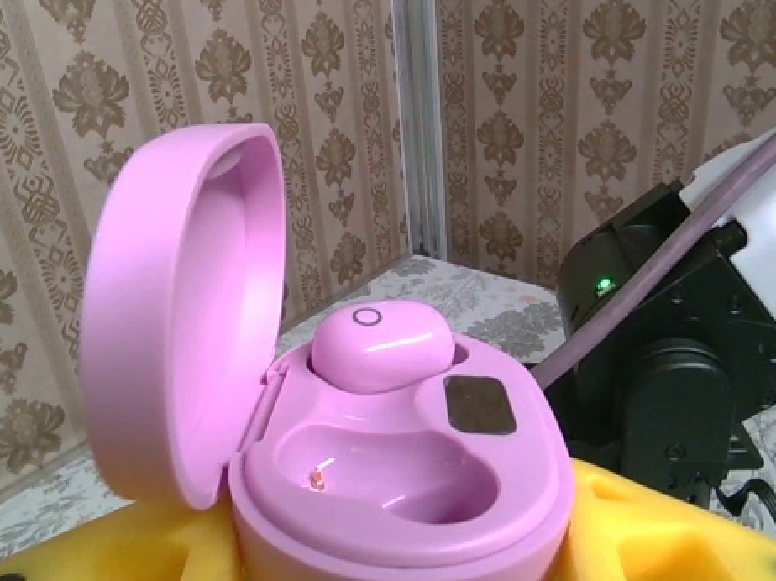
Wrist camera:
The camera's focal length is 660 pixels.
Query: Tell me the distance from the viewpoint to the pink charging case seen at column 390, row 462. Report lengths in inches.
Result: Around 3.1in.
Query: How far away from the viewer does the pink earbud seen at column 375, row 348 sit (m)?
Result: Maybe 0.089m.
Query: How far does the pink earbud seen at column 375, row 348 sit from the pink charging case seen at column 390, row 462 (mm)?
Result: Around 16mm.
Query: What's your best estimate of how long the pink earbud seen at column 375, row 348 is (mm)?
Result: It comes to about 20mm.
